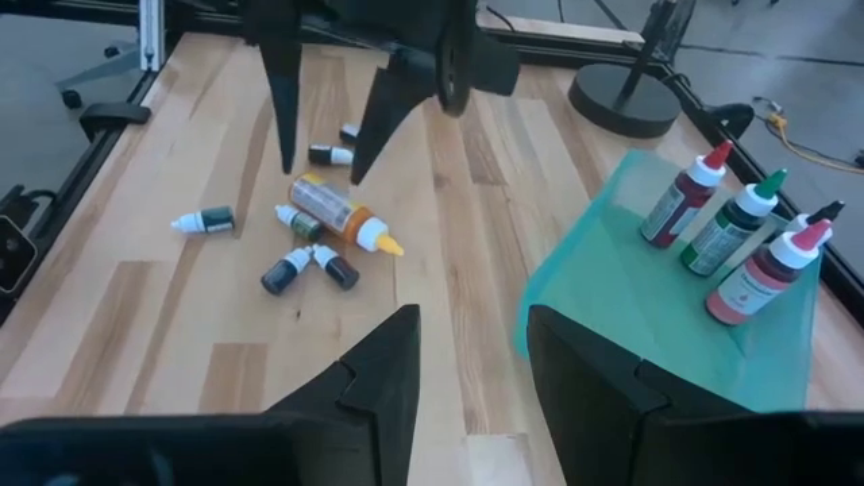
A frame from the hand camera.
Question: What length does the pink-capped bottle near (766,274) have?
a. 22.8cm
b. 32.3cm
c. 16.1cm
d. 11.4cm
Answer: d. 11.4cm

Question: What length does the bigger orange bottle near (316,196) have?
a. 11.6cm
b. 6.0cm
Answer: a. 11.6cm

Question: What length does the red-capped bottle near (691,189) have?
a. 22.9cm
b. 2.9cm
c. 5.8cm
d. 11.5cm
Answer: d. 11.5cm

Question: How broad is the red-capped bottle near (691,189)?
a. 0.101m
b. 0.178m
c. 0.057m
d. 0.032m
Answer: d. 0.032m

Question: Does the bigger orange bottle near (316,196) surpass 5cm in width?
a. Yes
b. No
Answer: b. No

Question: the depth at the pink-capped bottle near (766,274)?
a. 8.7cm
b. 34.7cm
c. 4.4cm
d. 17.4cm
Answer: b. 34.7cm

